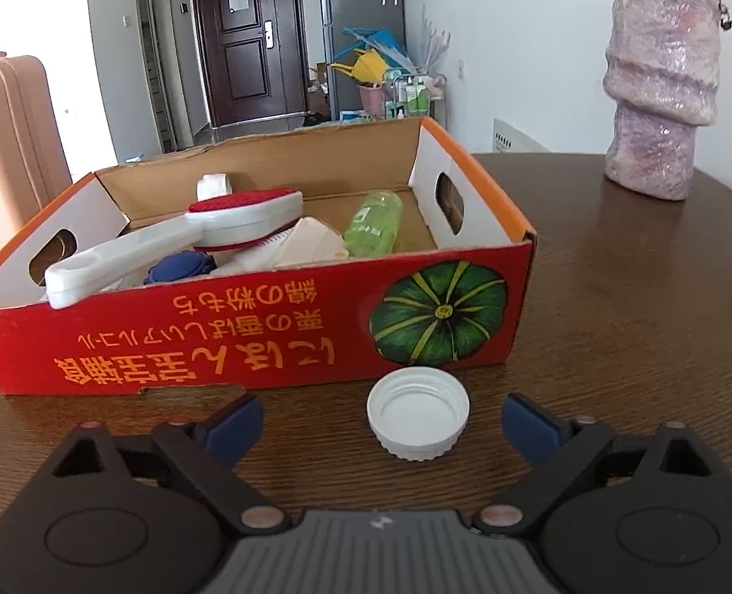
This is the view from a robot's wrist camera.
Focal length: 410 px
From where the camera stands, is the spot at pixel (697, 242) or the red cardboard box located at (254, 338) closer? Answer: The red cardboard box located at (254, 338)
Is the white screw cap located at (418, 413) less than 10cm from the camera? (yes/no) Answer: No
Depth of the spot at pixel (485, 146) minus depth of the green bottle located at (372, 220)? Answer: 111.7cm
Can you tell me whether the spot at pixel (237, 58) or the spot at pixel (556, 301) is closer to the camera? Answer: The spot at pixel (556, 301)
